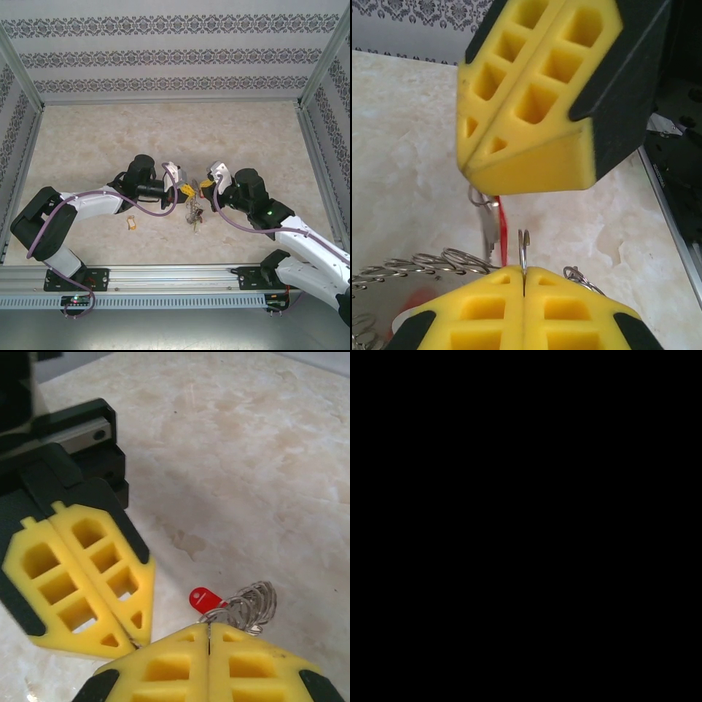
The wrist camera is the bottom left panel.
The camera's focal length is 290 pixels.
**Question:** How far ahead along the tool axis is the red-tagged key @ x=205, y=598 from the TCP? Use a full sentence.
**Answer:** Moving straight along its axis, the tool tip reaches the level of the red-tagged key @ x=205, y=598 after 15.0cm.

